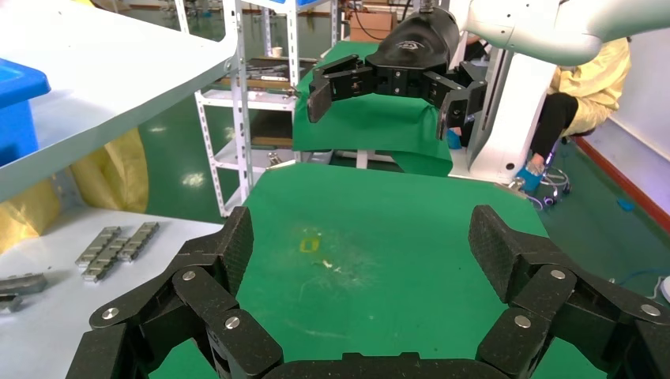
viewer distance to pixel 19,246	68.0 cm.
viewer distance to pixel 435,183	75.5 cm.
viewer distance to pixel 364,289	49.9 cm.
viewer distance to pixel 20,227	69.2 cm.
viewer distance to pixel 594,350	9.9 cm.
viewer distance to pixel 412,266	54.2 cm.
